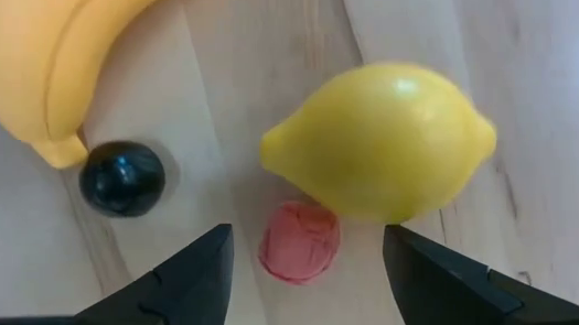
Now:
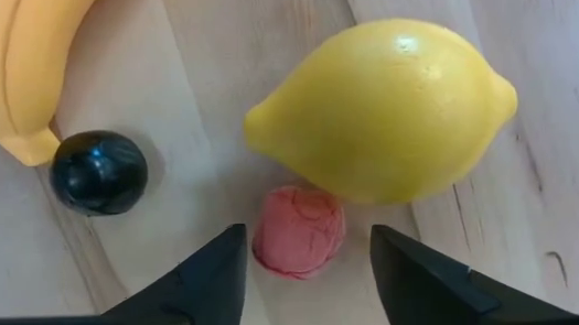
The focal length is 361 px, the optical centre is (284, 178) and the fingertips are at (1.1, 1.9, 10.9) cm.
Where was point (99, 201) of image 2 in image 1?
[122, 204]
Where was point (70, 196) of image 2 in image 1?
[97, 199]
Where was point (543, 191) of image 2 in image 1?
[518, 217]
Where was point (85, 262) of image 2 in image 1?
[99, 258]
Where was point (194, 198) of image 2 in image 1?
[206, 205]
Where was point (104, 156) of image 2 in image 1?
[128, 165]
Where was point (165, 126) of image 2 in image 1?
[183, 138]
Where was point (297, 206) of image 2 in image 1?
[301, 220]
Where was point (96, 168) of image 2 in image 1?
[121, 174]
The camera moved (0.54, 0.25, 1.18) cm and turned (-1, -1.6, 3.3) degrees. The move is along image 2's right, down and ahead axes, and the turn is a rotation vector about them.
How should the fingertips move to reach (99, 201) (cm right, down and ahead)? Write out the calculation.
Match in image 1: (122, 204)
Lens distortion: small
With the camera's turn undone = (122, 204) rotated by (1, 1.6, -3.3) degrees = (136, 206)
Parallax in x = 136 - 99 = 37 px
Pixels from centre = 136 - 284 = -148 px
Depth = (focal length * move right - pixels from centre * move ahead) / parallax = (361 * 0.54 - (-148) * 1.18) / 37 = (194.94 - (-174.64)) / 37 = 369.58 / 37 = 10.0 cm
Right of the camera = (x - centre x) * depth / focal length = (99 - 284) * 10.0 / 361 = -5.1 cm
Down from the camera = (y - centre y) * depth / focal length = (201 - 178) * 10.0 / 361 = 0.6 cm
From the fingertips = (right, down, depth) - fingertips = (-5.1, 0.6, 10.0) - (1.1, 1.9, 10.9) = (-6.2, -1.3, -0.9) cm
Between the fingers? no
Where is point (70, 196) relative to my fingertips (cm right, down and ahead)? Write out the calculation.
Match in image 1: (97, 199)
Lens distortion: small
With the camera's turn undone = (97, 199) rotated by (1, 1.6, -3.3) degrees = (111, 203)
Parallax in x = 111 - 70 = 41 px
Pixels from centre = 111 - 284 = -173 px
Depth = (focal length * move right - pixels from centre * move ahead) / parallax = (361 * 0.54 - (-173) * 1.18) / 41 = (194.94 - (-204.14)) / 41 = 399.08 / 41 = 9.7 cm
Right of the camera = (x - centre x) * depth / focal length = (70 - 284) * 9.7 / 361 = -5.8 cm
Down from the camera = (y - centre y) * depth / focal length = (196 - 178) * 9.7 / 361 = 0.5 cm
From the fingertips = (right, down, depth) - fingertips = (-5.8, 0.5, 9.7) - (1.1, 1.9, 10.9) = (-6.9, -1.4, -1.2) cm
Between the fingers? no
